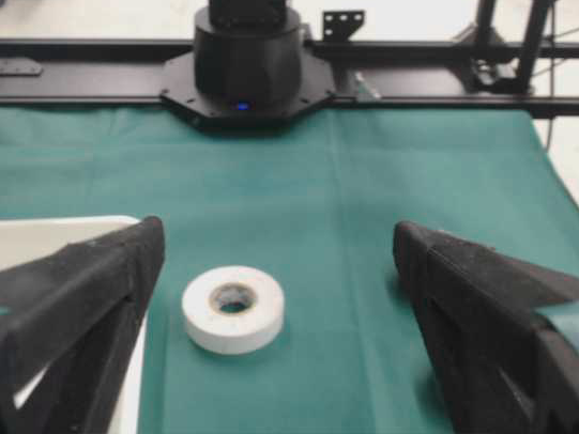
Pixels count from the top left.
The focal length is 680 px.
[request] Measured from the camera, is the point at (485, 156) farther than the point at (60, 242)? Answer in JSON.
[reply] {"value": true}
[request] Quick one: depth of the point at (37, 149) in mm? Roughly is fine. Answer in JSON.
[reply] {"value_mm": 717}
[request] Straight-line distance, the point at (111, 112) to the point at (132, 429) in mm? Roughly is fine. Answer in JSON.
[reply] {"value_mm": 474}
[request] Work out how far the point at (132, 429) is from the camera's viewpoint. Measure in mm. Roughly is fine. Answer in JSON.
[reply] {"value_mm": 394}
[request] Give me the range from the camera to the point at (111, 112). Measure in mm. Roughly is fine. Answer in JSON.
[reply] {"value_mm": 783}
